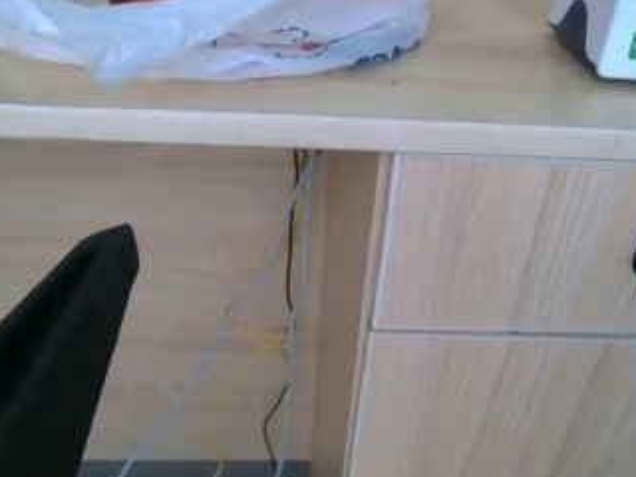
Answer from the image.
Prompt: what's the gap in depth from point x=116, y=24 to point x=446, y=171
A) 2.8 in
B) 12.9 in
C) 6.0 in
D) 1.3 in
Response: A) 2.8 in

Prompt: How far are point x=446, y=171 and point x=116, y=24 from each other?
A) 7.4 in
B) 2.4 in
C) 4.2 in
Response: A) 7.4 in

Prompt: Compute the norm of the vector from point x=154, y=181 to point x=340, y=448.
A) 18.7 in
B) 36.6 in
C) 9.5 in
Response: A) 18.7 in

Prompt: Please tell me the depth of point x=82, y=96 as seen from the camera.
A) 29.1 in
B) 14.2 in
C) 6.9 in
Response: B) 14.2 in

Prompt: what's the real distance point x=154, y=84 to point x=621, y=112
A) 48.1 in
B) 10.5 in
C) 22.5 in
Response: B) 10.5 in

